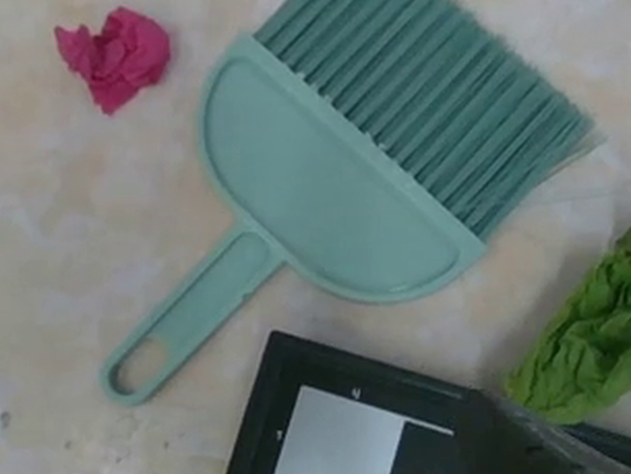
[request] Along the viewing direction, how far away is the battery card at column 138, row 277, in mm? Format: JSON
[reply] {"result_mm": null}
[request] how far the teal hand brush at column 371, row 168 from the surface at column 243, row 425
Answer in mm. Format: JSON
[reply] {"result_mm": 104}
